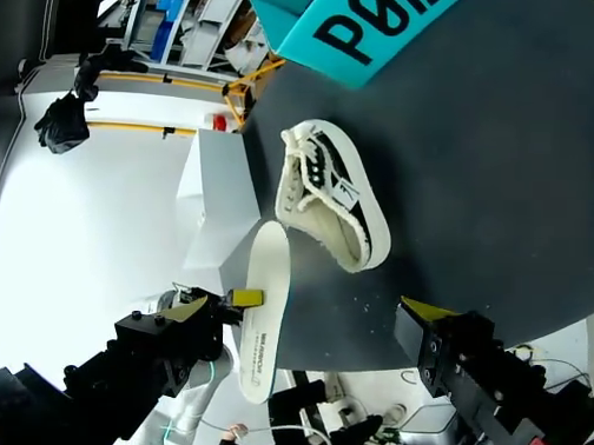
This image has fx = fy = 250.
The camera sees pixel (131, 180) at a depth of 157.8 cm.
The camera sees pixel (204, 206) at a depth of 53.6 cm.
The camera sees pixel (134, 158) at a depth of 165.3 cm.
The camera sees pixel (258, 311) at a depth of 30.2 cm.
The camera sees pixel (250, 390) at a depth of 25.2 cm.
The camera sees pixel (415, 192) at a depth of 28.2 cm.
